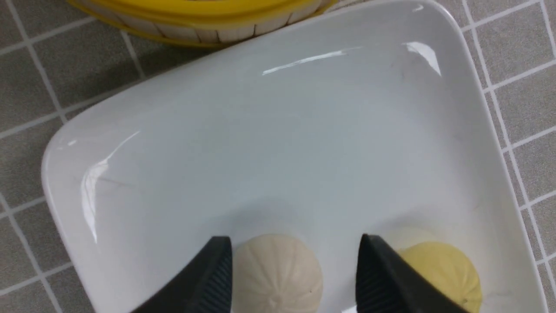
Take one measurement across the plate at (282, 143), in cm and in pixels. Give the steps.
Real span ~ 25.8 cm
Opposite edges: (76, 270), (499, 144)
Span in the image = sqrt((499 - 76)**2 + (270 - 144)**2) = 441 px
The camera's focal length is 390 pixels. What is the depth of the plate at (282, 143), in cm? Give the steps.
Depth = focal length * real span / span in the image = 390 * 25.8 / 441 = 22.8 cm
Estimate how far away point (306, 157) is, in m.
0.229
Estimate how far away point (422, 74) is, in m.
0.240
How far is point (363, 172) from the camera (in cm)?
23.4
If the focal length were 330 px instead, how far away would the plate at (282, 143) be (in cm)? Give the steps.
Depth = focal length * real span / span in the image = 330 * 25.8 / 441 = 19.3 cm
